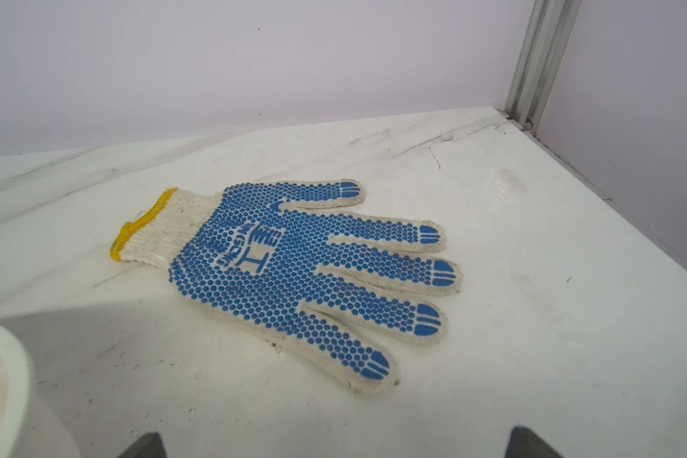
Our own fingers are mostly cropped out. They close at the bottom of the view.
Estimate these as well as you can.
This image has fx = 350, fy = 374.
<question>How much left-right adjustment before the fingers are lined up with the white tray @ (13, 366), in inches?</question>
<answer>Probably 3.9 in to the left.</answer>
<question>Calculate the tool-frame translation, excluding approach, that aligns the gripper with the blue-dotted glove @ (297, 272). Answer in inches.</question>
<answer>You'd move 0.9 in to the left and 1.0 in down.</answer>
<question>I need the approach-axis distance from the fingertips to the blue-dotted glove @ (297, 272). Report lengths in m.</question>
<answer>Approx. 0.130 m.</answer>
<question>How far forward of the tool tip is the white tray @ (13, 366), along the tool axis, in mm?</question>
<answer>Looks like 19 mm.</answer>
